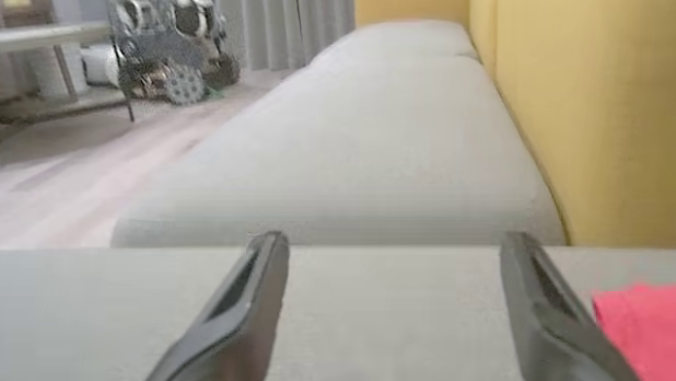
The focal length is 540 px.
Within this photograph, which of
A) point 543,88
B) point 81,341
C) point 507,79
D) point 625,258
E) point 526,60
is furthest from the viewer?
point 507,79

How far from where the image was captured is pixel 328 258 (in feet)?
1.472

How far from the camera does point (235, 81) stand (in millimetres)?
3321

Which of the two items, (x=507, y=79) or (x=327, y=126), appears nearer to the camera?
(x=327, y=126)

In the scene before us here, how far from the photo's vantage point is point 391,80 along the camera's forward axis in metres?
1.215

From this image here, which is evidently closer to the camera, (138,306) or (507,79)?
(138,306)

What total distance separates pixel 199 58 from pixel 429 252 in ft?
9.206

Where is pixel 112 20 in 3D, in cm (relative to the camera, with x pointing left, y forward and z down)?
(146.8, 369.2, -111.4)

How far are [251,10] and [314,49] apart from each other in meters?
0.491

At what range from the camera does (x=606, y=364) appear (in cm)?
7.2

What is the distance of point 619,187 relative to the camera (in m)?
0.527

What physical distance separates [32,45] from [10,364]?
81.02 inches

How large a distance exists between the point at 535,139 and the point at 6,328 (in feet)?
2.356

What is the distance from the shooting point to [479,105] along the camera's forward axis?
39.31 inches

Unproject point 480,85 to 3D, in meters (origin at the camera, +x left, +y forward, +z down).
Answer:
(-0.313, 1.160, -0.229)

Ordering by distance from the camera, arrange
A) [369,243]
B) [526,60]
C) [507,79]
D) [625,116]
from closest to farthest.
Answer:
[625,116] < [369,243] < [526,60] < [507,79]

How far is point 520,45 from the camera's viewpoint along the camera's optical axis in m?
1.043

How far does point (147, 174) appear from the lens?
1906 mm

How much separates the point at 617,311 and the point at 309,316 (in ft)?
0.625

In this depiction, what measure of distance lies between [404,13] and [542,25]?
6.622 ft

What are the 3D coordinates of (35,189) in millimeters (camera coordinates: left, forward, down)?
(978, 1840, -1)

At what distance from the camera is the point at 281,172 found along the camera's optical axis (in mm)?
714

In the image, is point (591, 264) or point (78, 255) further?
point (78, 255)
